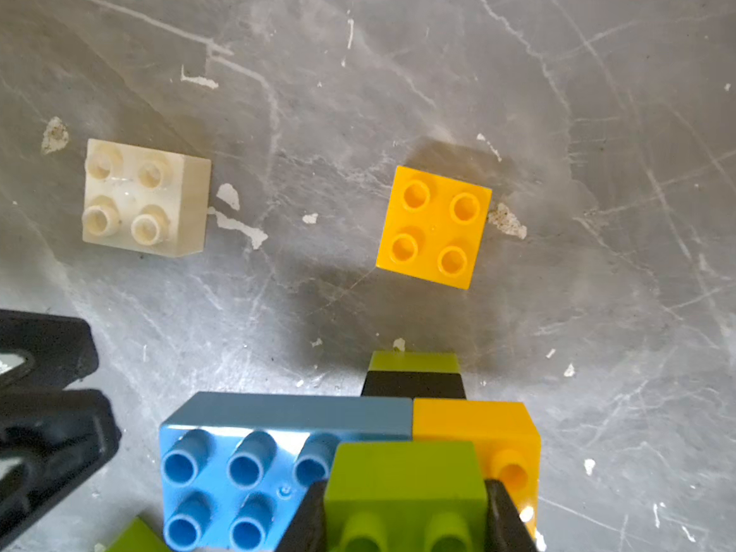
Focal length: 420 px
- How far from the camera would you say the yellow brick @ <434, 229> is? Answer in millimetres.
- 136 millimetres
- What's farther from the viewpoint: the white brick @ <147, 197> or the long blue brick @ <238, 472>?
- The white brick
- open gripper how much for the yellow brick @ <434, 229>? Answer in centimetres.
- 3.1 centimetres
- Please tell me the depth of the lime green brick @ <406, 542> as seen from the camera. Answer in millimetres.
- 78 millimetres
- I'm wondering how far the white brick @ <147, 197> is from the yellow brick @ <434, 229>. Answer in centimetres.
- 9.4 centimetres
